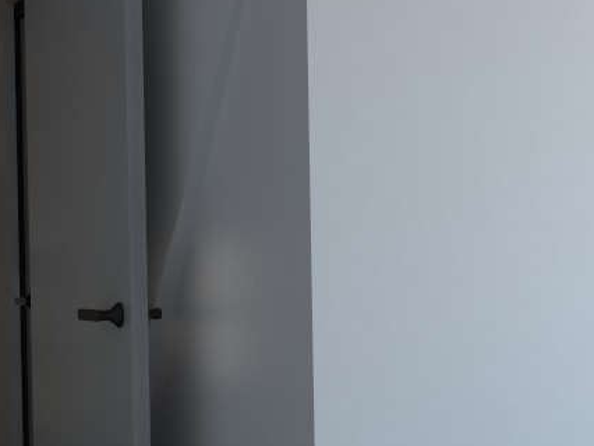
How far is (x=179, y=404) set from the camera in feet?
10.2

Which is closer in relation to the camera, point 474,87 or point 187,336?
point 474,87

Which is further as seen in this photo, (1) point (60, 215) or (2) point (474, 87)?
(1) point (60, 215)

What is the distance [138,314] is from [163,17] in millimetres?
730

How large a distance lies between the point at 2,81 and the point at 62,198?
164 cm

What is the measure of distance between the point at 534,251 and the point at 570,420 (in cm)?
39

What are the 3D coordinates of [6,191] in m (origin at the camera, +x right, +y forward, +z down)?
(-1.10, 4.83, -0.12)

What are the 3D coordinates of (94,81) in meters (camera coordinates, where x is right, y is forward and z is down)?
(-0.50, 3.11, -0.35)

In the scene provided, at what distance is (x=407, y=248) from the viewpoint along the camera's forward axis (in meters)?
2.51

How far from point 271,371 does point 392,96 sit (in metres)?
0.63

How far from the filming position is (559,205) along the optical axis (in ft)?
8.81

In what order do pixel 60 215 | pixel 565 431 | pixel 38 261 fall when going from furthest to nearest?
pixel 38 261, pixel 60 215, pixel 565 431

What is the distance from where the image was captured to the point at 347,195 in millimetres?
2448

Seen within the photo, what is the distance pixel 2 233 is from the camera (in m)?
4.91

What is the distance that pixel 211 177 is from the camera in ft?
9.49

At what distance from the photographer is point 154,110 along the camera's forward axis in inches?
122

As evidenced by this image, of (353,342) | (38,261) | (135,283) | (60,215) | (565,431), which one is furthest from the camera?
(38,261)

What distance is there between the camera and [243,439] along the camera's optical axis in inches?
107

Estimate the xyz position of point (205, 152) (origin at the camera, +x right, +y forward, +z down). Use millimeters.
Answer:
(-209, 2904, -162)

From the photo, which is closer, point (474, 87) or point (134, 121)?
point (474, 87)

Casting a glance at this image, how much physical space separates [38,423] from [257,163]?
139 centimetres

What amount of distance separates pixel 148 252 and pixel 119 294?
219mm

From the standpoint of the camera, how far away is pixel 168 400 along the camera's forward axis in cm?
318
